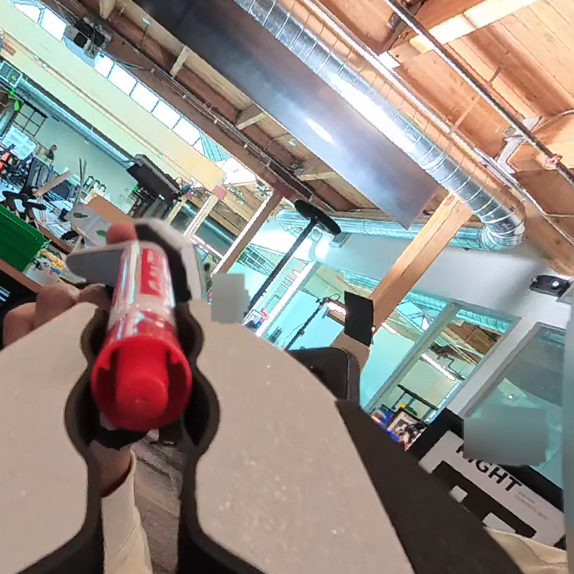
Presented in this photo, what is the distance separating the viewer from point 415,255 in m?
4.823

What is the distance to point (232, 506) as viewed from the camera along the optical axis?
72mm

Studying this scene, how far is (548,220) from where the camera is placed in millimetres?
5098

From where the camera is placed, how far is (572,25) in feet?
12.656

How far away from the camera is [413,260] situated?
481.8 centimetres

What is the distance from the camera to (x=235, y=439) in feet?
0.277

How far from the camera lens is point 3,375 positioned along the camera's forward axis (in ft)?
0.292
